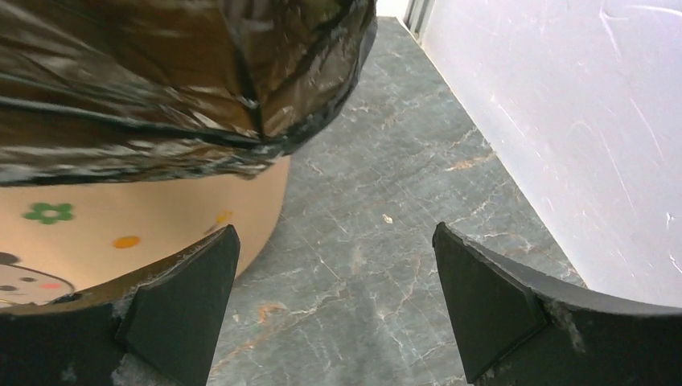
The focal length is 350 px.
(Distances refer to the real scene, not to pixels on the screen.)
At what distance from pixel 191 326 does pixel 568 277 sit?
0.303 metres

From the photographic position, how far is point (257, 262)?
0.261m

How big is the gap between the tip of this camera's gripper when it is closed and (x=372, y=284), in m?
0.127

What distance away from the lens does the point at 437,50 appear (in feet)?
1.799

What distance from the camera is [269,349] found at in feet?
0.735

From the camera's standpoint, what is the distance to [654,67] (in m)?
0.266

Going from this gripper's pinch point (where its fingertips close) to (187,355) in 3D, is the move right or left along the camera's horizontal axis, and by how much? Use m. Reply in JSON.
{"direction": "left", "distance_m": 0.042}

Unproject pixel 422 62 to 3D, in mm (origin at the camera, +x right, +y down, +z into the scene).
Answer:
(114, -181, 476)

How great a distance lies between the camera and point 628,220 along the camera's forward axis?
29.4 centimetres

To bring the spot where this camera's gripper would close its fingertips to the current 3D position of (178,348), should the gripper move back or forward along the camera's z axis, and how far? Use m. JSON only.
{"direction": "back", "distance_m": 0.055}

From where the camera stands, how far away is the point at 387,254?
28.0 centimetres

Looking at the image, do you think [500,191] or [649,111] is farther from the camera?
[500,191]

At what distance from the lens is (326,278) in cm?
26.0

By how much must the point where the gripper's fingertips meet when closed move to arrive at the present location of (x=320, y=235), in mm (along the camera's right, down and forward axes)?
(-14, 17, 133)

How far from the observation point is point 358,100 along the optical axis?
0.403 metres

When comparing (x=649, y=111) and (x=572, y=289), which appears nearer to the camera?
(x=572, y=289)

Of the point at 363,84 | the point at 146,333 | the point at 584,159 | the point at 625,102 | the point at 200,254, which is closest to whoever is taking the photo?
the point at 146,333

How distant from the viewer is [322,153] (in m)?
0.340

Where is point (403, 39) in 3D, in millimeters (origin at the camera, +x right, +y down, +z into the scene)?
(94, -226, 508)

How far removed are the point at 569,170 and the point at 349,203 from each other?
227mm

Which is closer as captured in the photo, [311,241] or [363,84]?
[311,241]

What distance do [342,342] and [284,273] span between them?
65 mm

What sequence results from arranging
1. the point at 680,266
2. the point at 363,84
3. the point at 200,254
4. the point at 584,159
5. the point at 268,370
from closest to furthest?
the point at 200,254
the point at 268,370
the point at 680,266
the point at 584,159
the point at 363,84

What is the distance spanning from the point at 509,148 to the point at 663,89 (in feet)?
0.534

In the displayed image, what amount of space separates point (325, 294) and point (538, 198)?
10.12 inches

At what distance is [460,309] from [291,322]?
147 mm

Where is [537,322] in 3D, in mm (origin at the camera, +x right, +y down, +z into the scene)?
(42, 27, 73)
